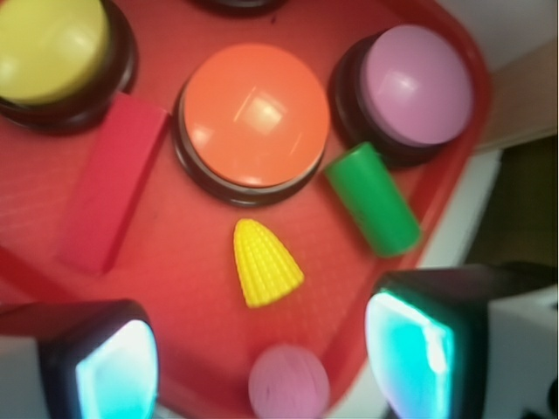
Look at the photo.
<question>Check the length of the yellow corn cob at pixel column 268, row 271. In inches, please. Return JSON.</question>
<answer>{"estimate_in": 1.6}</answer>
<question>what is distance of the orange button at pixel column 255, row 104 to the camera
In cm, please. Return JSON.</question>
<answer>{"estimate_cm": 13.7}</answer>
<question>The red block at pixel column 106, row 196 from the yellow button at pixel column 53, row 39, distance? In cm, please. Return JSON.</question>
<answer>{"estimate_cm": 7.6}</answer>
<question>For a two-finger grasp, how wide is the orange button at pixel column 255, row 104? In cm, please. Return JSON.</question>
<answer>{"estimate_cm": 7.1}</answer>
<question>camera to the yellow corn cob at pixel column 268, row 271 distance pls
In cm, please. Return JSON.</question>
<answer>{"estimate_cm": 14.3}</answer>
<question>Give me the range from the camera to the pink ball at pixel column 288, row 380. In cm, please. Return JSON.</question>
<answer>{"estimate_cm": 13.5}</answer>
